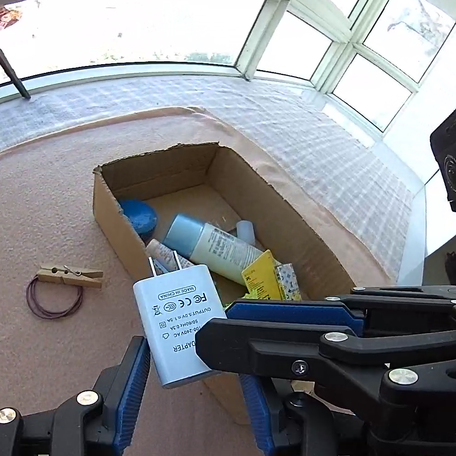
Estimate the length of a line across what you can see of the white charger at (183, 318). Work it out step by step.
Physical span ≈ 4.6 cm
Edges: (169, 271), (201, 378)
Span in pixels = √((201 - 169)² + (378 - 271)²) = 112 px
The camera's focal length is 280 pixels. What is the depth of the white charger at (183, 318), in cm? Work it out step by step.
Depth = focal length · physical span / span in pixels = 280 · 4.6 / 112 = 11.5 cm
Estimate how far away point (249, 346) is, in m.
0.087
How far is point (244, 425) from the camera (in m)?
0.213
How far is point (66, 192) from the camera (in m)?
0.291
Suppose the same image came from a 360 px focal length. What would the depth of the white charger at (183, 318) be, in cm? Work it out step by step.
Depth = focal length · physical span / span in pixels = 360 · 4.6 / 112 = 14.8 cm
